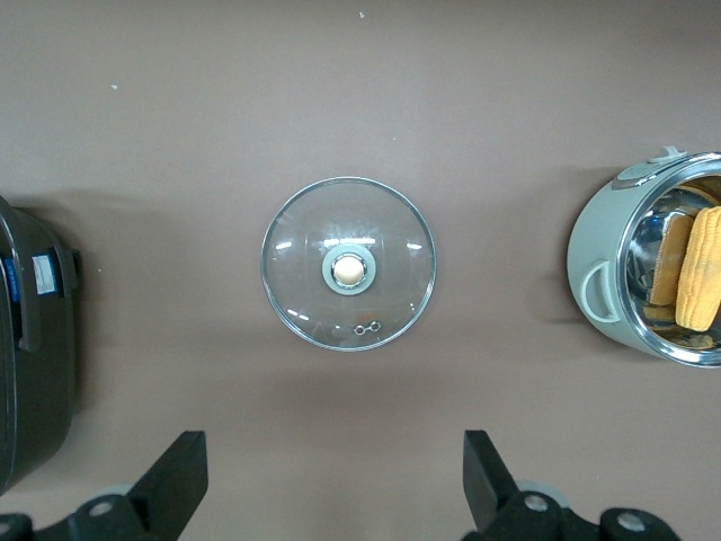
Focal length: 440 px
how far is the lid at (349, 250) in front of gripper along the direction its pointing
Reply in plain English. Estimated 40.5 cm.
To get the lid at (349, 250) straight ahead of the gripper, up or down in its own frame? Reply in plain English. Go up.
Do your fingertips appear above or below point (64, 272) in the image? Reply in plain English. The fingertips appear below point (64, 272) in the image.
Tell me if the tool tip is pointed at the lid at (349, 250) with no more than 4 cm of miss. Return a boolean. False
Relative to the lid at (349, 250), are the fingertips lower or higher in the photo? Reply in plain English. The fingertips are lower in the photo.
